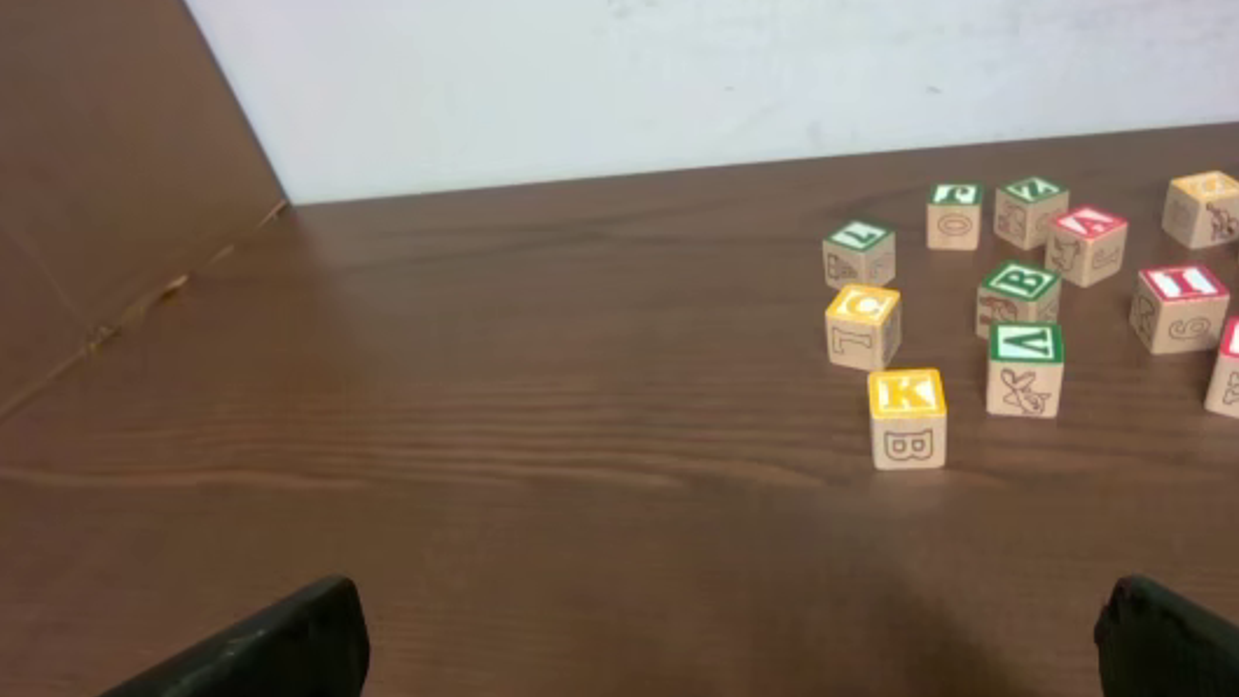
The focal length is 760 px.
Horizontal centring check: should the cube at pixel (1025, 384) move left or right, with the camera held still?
left
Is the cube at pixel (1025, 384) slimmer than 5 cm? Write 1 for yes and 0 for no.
1
